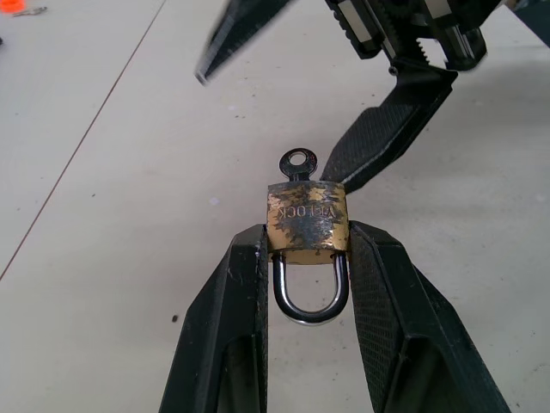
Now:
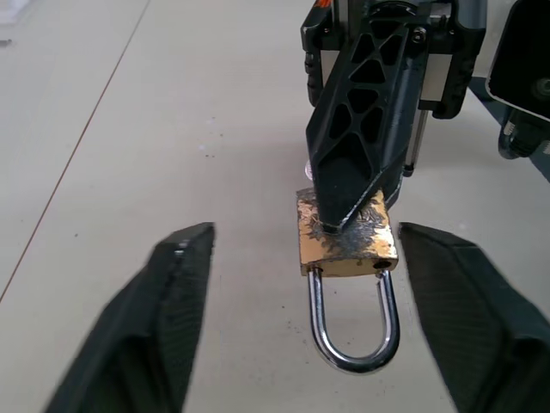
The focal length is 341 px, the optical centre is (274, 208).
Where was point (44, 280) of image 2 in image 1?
[58, 243]
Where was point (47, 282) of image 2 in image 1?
[61, 244]
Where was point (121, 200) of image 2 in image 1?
[143, 162]
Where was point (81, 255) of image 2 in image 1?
[97, 217]
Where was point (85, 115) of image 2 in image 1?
[111, 78]
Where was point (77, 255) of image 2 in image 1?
[94, 218]
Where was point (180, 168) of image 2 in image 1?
[206, 129]
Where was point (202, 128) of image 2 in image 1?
[232, 89]
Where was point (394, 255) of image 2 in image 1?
moved
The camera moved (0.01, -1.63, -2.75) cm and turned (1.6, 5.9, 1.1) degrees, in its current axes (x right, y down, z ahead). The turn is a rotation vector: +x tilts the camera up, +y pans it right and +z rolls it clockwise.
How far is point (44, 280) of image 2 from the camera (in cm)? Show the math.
Match in image 1: (58, 243)
Lens distortion: small
Without the rotation = (58, 243) rotated by (-1.6, -5.9, -1.1) degrees = (5, 261)
Parallax in x = 5 - 44 = -39 px
Pixels from centre = 5 - 274 = -269 px
Depth = (focal length * move right - pixels from centre * move ahead) / parallax = (341 * 0.01 - (-269) * (-2.75)) / (-39) = (3.41 - 739.75) / (-39) = -736.34 / (-39) = 18.9 cm
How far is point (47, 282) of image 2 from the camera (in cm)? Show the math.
Match in image 1: (61, 244)
Lens distortion: small
Without the rotation = (61, 244) rotated by (-1.6, -5.9, -1.1) degrees = (9, 261)
Parallax in x = 9 - 47 = -38 px
Pixels from centre = 9 - 274 = -265 px
Depth = (focal length * move right - pixels from centre * move ahead) / parallax = (341 * 0.01 - (-265) * (-2.75)) / (-38) = (3.41 - 728.75) / (-38) = -725.34 / (-38) = 19.1 cm
